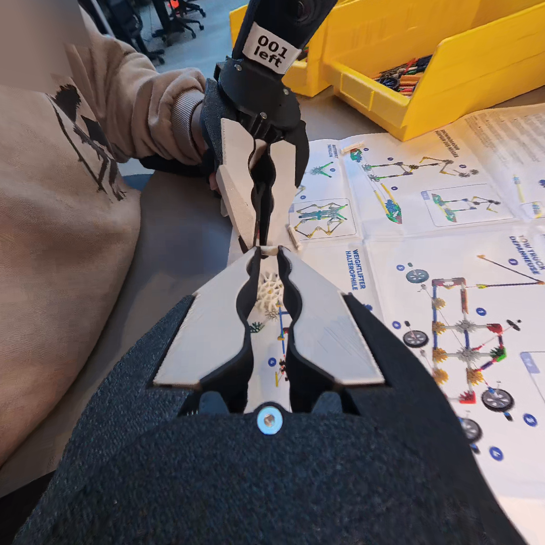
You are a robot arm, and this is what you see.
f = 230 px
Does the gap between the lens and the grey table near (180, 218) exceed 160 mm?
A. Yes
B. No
A
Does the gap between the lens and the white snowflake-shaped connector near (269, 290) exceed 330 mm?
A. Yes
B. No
B
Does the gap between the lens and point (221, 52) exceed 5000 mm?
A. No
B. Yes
A
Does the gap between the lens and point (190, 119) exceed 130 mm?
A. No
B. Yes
B
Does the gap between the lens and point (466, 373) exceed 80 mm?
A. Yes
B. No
A
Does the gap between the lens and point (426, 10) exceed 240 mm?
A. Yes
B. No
A
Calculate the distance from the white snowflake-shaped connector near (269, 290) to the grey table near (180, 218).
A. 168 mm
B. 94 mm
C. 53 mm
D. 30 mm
A
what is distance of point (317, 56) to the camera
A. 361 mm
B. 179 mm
A
